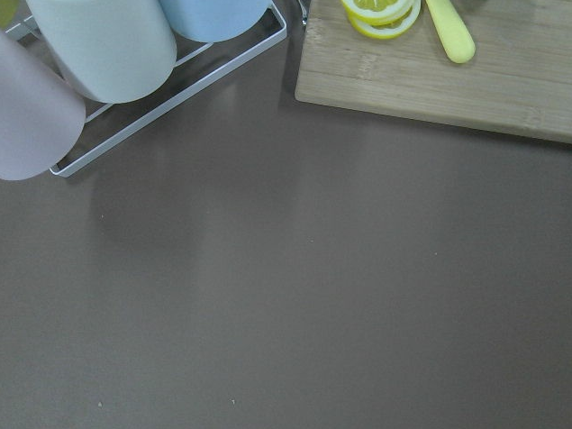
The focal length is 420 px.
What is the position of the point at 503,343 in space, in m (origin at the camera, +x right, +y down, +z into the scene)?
(0.172, 0.103, 0.331)

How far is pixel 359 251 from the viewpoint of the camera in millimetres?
342

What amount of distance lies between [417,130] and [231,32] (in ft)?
0.56

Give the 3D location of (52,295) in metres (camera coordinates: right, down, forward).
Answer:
(-0.197, 0.068, 0.352)

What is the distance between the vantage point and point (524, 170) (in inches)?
13.36

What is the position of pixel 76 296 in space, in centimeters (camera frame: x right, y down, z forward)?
(-17.6, 6.9, 35.1)

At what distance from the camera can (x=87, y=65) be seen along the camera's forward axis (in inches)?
9.43

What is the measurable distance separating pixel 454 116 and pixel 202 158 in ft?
0.68

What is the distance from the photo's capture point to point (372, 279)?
1.116 feet

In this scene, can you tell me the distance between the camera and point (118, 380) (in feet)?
1.13

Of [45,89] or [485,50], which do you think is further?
[485,50]

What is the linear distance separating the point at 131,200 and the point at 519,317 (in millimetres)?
330

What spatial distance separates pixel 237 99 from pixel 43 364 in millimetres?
276

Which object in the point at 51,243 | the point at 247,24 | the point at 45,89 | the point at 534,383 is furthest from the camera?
the point at 51,243

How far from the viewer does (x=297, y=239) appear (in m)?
0.35

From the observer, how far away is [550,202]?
336mm

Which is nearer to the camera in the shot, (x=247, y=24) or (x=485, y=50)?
(x=247, y=24)

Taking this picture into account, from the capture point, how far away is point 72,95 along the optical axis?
0.26 m

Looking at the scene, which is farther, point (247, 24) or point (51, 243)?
point (51, 243)

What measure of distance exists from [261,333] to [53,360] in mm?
176

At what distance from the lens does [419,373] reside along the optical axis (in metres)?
0.33

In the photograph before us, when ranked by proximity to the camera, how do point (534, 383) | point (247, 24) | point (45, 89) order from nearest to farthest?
point (45, 89), point (247, 24), point (534, 383)

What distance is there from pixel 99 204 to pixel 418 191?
10.51 inches
